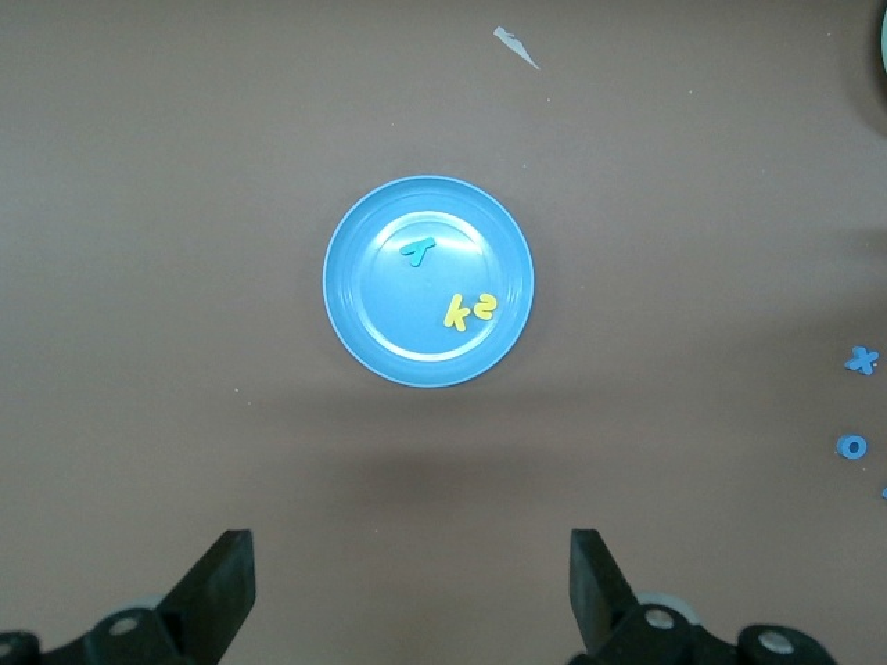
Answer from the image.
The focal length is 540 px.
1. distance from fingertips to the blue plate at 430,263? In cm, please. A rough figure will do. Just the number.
38
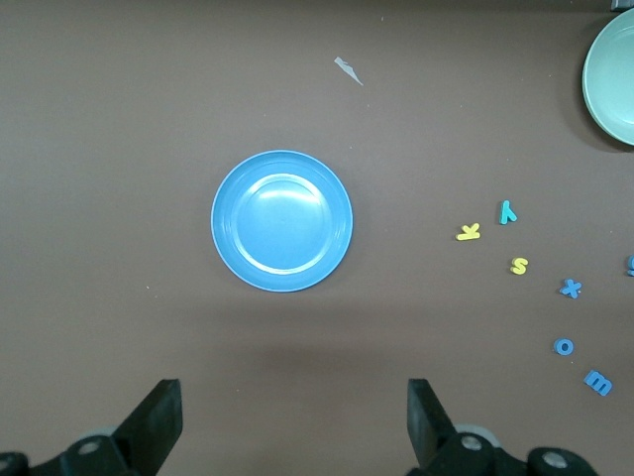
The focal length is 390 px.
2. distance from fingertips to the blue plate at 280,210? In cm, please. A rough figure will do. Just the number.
41
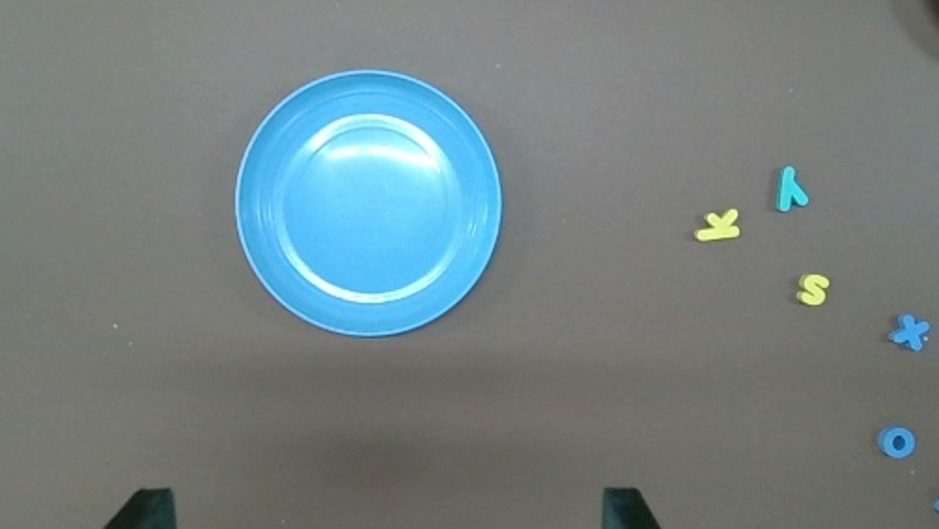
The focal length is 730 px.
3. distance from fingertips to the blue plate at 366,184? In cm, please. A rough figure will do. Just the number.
41
